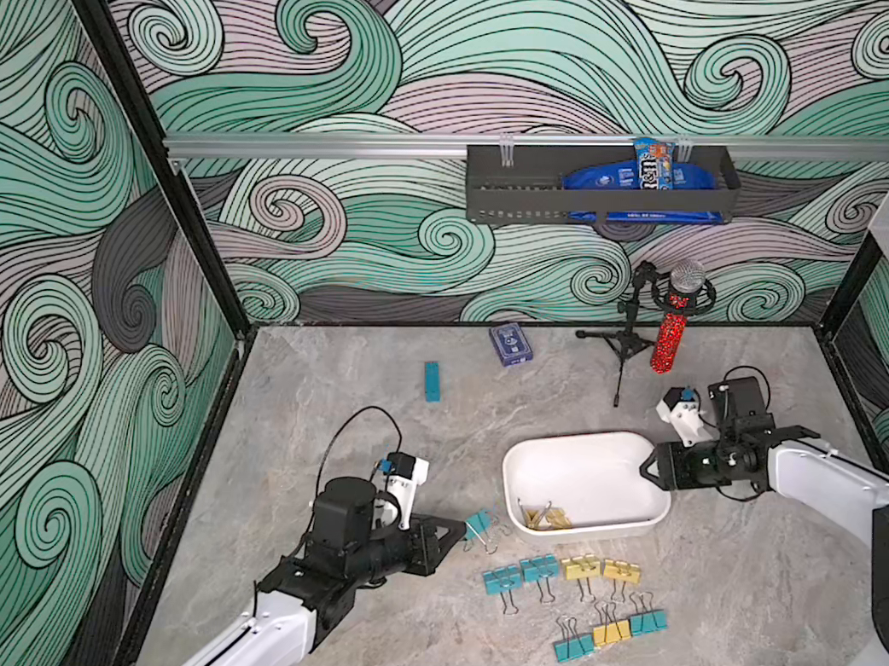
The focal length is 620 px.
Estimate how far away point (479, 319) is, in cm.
127.1
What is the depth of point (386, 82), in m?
0.919
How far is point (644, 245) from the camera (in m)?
1.145
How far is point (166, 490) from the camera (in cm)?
102.3
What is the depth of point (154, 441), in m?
0.988
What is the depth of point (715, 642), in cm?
84.6
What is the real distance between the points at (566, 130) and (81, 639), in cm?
99.4
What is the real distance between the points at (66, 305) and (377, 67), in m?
0.530
